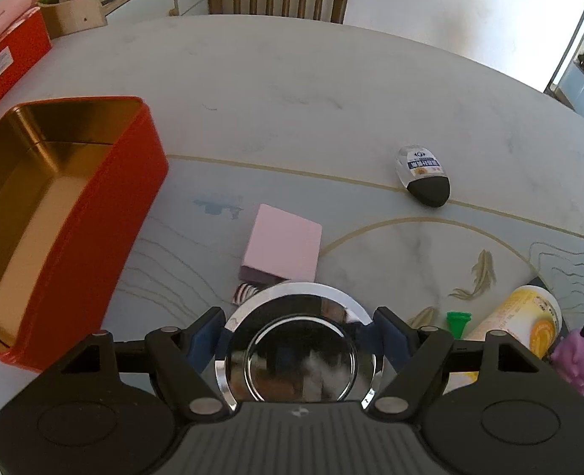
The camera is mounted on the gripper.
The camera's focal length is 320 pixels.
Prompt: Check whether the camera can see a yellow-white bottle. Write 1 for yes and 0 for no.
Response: 1

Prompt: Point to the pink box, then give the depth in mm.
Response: (283, 246), 181 mm

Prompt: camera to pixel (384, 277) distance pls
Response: approx. 192 mm

